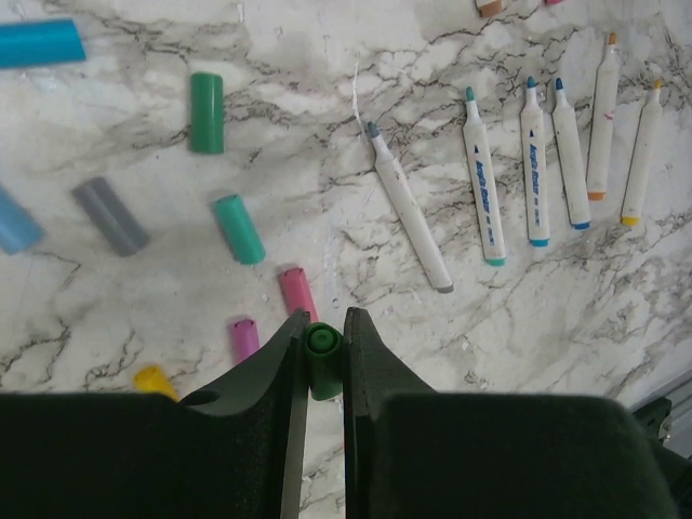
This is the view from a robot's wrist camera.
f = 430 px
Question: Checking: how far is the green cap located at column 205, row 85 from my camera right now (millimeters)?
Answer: 165

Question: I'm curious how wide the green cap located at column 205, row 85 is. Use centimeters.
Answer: 1.2

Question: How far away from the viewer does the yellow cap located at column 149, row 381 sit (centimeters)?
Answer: 18.5

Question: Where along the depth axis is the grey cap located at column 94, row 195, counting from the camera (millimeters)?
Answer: 157

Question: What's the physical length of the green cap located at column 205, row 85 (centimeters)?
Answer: 3.1

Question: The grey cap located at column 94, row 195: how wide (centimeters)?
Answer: 1.3

